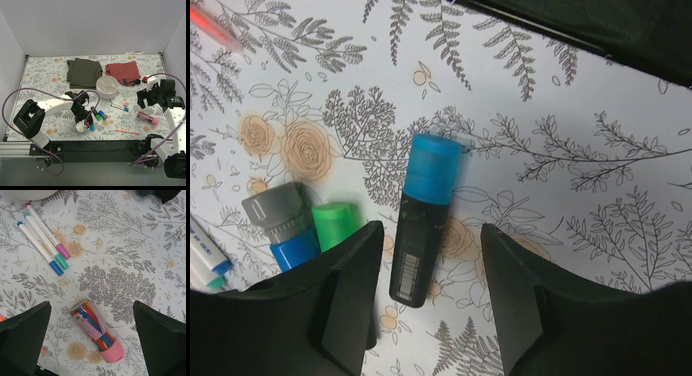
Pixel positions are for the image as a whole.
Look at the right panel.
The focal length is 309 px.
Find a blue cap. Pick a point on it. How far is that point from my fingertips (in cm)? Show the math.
Where the fingertips would meet: at (432, 228), depth ~ 14.9 cm
Blue cap: at (432, 170), depth ~ 15.5 cm
Forward = object depth - fingertip depth = 15.5 - 14.9 = 0.6 cm
Right of the fingertips ~ 0.0 cm
Down from the fingertips ~ -2.8 cm
Total distance = sqrt(forward**2 + right**2 + down**2) = sqrt(0.6**2 + 0.0**2 + (-2.8)**2) = 2.9 cm
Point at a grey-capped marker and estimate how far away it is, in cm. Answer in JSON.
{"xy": [276, 215], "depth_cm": 18.5}
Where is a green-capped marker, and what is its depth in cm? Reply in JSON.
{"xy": [335, 225], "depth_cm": 18.6}
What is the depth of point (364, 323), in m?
0.111
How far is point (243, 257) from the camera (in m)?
0.245
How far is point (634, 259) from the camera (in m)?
0.150
